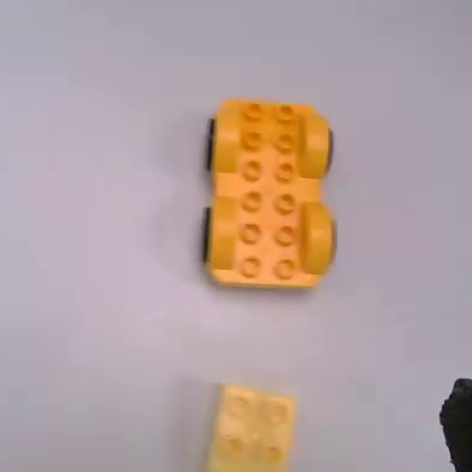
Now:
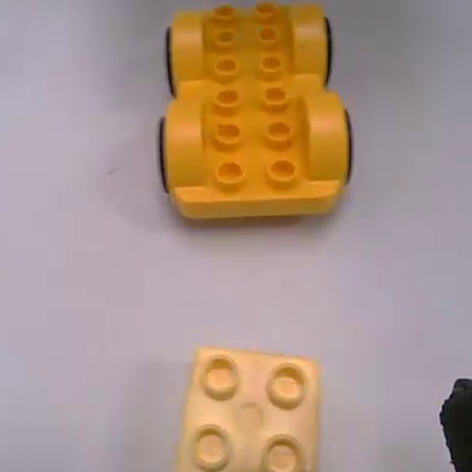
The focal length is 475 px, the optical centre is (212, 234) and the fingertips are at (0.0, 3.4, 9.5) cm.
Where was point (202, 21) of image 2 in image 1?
[239, 120]
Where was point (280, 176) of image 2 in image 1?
[284, 270]
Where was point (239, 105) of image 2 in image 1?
[260, 206]
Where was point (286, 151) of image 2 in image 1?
[289, 248]
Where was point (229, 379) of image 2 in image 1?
[244, 408]
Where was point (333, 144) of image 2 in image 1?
[321, 250]
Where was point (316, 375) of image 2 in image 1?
[293, 408]
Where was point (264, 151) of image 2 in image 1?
[275, 247]
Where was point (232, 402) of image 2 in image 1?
[245, 421]
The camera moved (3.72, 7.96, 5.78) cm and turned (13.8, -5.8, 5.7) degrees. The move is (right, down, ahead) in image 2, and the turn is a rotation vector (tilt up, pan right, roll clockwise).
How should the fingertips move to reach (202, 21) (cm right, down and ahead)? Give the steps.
Same point in image 1: (239, 120)
Lens distortion: small
With the camera's turn undone = (239, 120) rotated by (-13.8, 5.8, -5.7) degrees = (281, 231)
Shift in y = 231 - 21 = 210 px
Pixels from centre = 231 - 234 = -3 px
Depth = (focal length × move down - pixels from centre × move ahead) / shift = (475 × 7.96 - (-3) × 5.78) / 210 = (3781 - (-17.34)) / 210 = 3798.34 / 210 = 18.1 cm
Right of the camera = (x - centre x) × depth / focal length = (202 - 212) × 18.1 / 475 = -0.4 cm
Down from the camera = (y - centre y) × depth / focal length = (21 - 234) × 18.1 / 475 = -8.1 cm
Offset = (right, down, depth) - fingertips = (-0.4, -8.1, 18.1) - (0.0, 3.4, 9.5) = (-0.4, -11.5, 8.6) cm
Would closing now pinch that exact spot? no
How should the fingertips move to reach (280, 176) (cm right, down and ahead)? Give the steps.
Same point in image 1: (284, 270)
Lens distortion: small
With the camera's turn undone = (284, 270) rotated by (-13.8, 5.8, -5.7) degrees = (348, 381)
Shift in y = 381 - 176 = 205 px
Pixels from centre = 381 - 234 = 147 px
Depth = (focal length × move down - pixels from centre × move ahead) / shift = (475 × 7.96 - 147 × 5.78) / 205 = (3781 - 849.66) / 205 = 2931.34 / 205 = 14.3 cm
Right of the camera = (x - centre x) × depth / focal length = (280 - 212) × 14.3 / 475 = 2.0 cm
Down from the camera = (y - centre y) × depth / focal length = (176 - 234) × 14.3 / 475 = -1.7 cm
Offset = (right, down, depth) - fingertips = (2.0, -1.7, 14.3) - (0.0, 3.4, 9.5) = (2.0, -5.1, 4.8) cm
Would closing now pinch that exact spot? no
